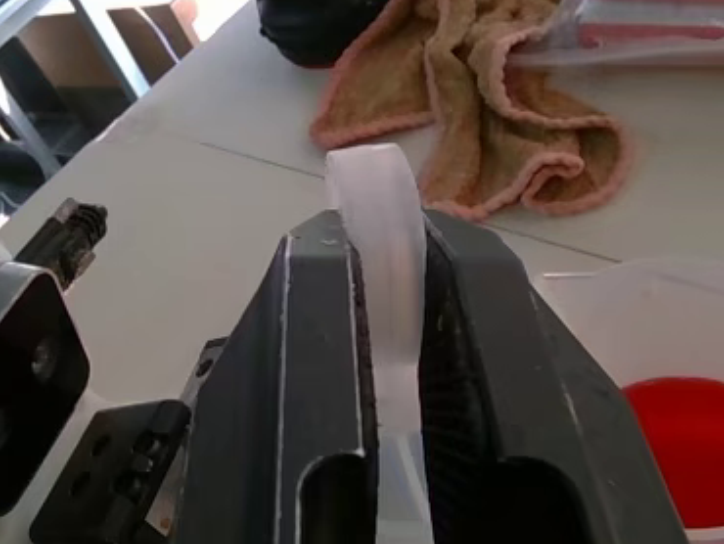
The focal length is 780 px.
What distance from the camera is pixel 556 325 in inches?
2.96

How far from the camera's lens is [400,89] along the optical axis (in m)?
0.536

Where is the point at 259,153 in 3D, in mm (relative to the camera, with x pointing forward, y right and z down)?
(581, -78, -91)

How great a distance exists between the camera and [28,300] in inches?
5.95

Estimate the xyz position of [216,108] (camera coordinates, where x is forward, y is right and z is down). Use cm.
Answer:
(65.1, -12.6, -14.2)

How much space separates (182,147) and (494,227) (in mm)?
298

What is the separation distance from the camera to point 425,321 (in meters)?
0.087

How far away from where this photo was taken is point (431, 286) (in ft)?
0.282

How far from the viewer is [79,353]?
0.549 feet

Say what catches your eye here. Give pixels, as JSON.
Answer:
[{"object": "translucent red liquid", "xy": [719, 451]}]

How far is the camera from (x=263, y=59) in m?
0.681

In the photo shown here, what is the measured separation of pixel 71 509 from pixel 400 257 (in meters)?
0.118

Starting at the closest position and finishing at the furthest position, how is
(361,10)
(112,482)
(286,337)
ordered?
(286,337) → (112,482) → (361,10)

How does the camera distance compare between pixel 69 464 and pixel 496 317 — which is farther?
pixel 69 464

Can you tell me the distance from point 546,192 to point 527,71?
9.6 centimetres

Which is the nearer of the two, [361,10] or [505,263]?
[505,263]

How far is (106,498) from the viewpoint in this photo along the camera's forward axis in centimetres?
16.6

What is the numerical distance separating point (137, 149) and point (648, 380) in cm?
49.4
